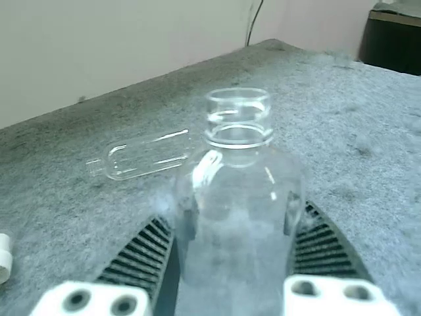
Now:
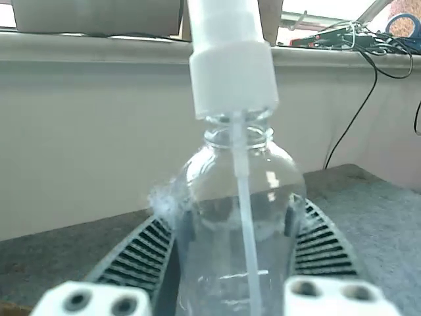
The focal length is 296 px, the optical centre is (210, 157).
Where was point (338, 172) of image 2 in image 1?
[259, 47]
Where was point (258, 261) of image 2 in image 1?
moved
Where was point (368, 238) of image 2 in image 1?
[285, 95]
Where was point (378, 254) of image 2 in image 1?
[293, 105]
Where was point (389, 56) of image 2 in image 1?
out of view
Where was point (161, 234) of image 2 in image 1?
on the gripper
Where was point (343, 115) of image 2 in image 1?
out of view
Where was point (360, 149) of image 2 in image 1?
[278, 20]
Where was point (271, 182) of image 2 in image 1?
moved
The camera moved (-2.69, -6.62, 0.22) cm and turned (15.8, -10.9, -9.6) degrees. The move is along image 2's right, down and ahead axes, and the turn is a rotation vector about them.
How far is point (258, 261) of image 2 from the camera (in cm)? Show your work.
Same point in image 1: it moved, so can't triangulate
Depth: about 10.0 cm
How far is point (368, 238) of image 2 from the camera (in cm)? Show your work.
Same point in image 1: (285, 95)
Lens distortion: small
Without the rotation = (285, 95) rotated by (-15.8, 10.9, 9.6) degrees = (350, 195)
Parallax in y = 195 - 238 = -43 px
Pixels from centre = 195 - 157 = 38 px
Depth = (focal length * move down - pixels from centre * move ahead) / parallax = (296 * (-6.62) - 38 * 0.22) / (-43) = (-1959.52 - 8.36) / (-43) = -1967.88 / (-43) = 45.8 cm
